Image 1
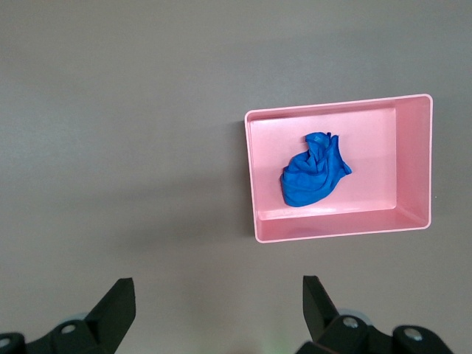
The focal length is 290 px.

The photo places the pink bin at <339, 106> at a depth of 528 millimeters.
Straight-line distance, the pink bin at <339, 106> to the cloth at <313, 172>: 136 millimeters.
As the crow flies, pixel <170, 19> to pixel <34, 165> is 424 millimeters.
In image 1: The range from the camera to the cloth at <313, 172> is 580 millimeters.
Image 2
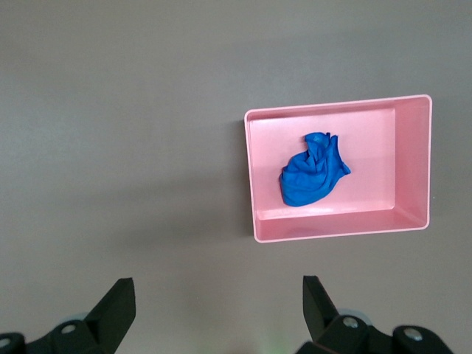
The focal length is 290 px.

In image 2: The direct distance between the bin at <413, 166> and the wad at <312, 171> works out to 186 millimeters.
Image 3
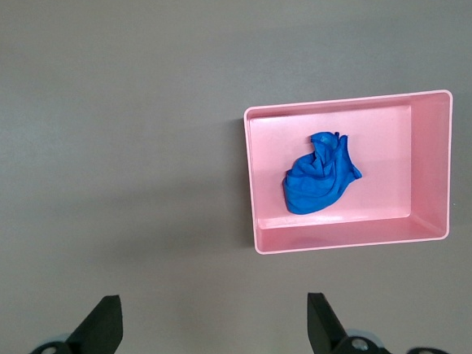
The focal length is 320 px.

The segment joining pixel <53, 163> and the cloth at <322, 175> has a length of 513 millimeters.
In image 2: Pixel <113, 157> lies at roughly 604 millimeters from the camera.
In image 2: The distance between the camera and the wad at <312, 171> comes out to 578 millimeters.
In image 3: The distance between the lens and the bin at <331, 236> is 565 millimeters.
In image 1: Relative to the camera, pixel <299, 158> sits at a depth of 584 millimeters.
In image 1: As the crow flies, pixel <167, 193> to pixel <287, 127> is 290 millimeters.
